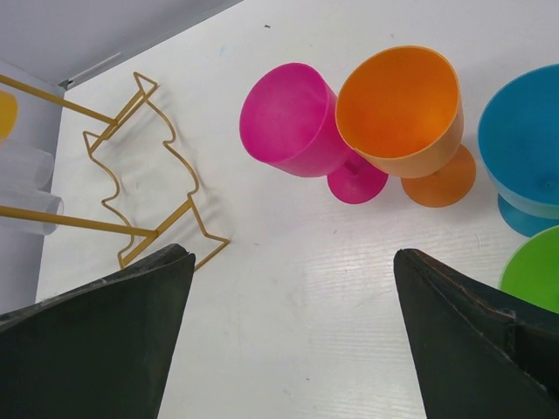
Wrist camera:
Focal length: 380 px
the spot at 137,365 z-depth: 10 cm
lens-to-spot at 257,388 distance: 44 cm
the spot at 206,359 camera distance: 49 cm
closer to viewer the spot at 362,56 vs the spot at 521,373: the spot at 521,373
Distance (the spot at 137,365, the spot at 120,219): 58 cm
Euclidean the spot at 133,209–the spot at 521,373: 63 cm
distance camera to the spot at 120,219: 64 cm
